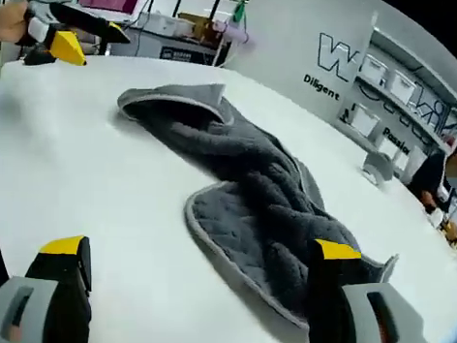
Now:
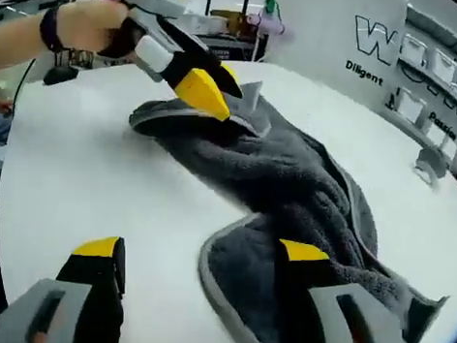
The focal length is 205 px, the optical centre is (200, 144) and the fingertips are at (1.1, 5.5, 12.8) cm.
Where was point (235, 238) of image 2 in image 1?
[211, 196]
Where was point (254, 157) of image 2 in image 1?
[222, 137]
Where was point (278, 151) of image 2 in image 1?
[242, 134]
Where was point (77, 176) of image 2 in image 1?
[69, 144]
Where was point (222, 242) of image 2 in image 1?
[201, 198]
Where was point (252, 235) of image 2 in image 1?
[224, 196]
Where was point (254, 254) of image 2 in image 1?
[228, 209]
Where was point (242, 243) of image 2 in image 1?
[217, 201]
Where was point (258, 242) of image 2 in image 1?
[231, 202]
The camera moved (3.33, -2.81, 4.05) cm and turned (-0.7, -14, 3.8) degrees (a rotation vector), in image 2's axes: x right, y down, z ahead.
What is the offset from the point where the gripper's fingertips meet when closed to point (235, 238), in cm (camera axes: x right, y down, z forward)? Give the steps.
Match in image 1: (211, 196)
Lens distortion: too large to triangulate
Depth by eye ≈ 14.9 cm
Right of the camera ≈ 2.8 cm
Down from the camera ≈ 7.4 cm
From the fingertips = (right, down, depth) - fingertips = (2.8, 7.4, 14.9) - (1.1, 5.5, 12.8) = (1.7, 1.9, 2.1) cm
Between the fingers? no
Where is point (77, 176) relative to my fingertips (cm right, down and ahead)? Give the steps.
Match in image 1: (69, 144)
Lens distortion: large, but it has little effect on this depth
Without the rotation = (69, 144) rotated by (0.7, 14, -3.8) degrees = (131, 148)
Parallax in x = 131 - 77 = 54 px
Pixels from centre = 131 - 200 = -69 px
Depth = (focal length * move right - pixels from centre * move ahead) / parallax = (205 * 3.33 - (-69) * 4.05) / 54 = (682.65 - (-279.45)) / 54 = 962.1 / 54 = 17.8 cm
Right of the camera ≈ -12.3 cm
Down from the camera ≈ 3.2 cm
From the fingertips = (right, down, depth) - fingertips = (-12.3, 3.2, 17.8) - (1.1, 5.5, 12.8) = (-13.4, -2.3, 5.0) cm
Between the fingers? no
